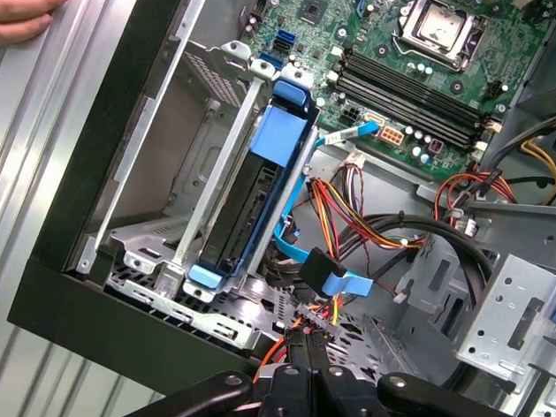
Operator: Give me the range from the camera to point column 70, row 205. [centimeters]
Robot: I'd say 17.2 centimeters.
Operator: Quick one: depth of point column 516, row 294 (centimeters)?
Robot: Looks like 18.0 centimeters.
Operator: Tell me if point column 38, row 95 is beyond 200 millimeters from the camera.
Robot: yes
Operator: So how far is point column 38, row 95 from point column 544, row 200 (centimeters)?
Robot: They're about 50.7 centimeters apart.
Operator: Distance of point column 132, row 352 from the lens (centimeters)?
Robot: Somewhere near 17.7 centimeters.
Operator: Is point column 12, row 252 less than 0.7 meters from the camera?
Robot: yes
